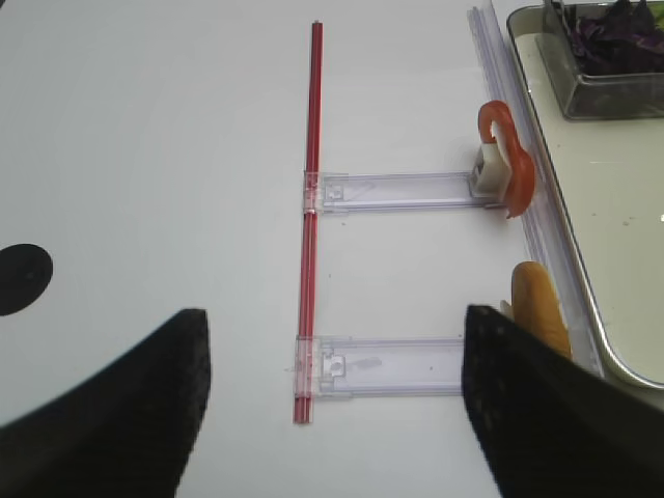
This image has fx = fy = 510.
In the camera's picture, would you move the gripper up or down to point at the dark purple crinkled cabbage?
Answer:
Up.
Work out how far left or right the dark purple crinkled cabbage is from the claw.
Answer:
0.250 m right.
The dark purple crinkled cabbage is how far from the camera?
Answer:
0.440 m.
